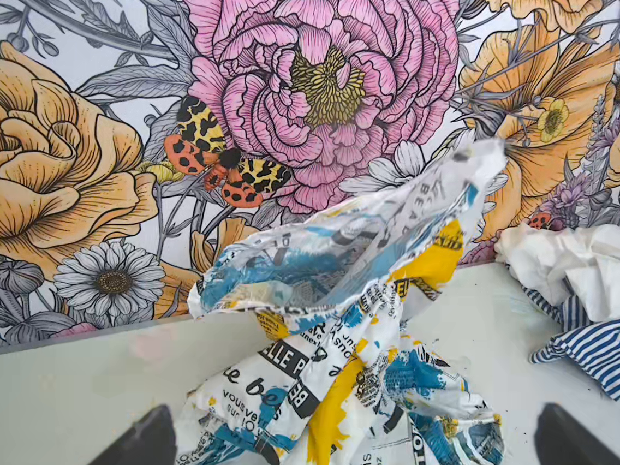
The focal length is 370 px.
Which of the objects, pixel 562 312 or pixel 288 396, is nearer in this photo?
pixel 288 396

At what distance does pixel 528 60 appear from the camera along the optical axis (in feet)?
1.574

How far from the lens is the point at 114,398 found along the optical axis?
478mm

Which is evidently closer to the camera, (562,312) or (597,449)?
(597,449)

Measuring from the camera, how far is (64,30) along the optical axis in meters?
0.385

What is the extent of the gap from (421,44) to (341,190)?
0.689ft

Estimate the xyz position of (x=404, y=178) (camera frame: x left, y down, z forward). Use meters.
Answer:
(-0.146, -0.077, 0.545)

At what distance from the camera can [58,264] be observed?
1.705 ft

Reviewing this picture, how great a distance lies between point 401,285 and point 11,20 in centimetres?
42.2

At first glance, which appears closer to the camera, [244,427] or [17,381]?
[244,427]

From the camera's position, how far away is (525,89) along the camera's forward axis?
0.502 meters

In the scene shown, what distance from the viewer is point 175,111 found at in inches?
17.39

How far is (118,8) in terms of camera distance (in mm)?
382

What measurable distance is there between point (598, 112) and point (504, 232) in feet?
0.792

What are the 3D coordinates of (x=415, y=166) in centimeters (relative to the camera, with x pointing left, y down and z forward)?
(-16.1, -9.5, 53.8)

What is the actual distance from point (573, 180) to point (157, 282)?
0.719 m

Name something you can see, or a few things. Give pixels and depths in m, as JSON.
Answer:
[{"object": "striped cloth", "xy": [607, 351], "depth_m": 0.426}]

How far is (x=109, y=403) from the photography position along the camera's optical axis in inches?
18.65
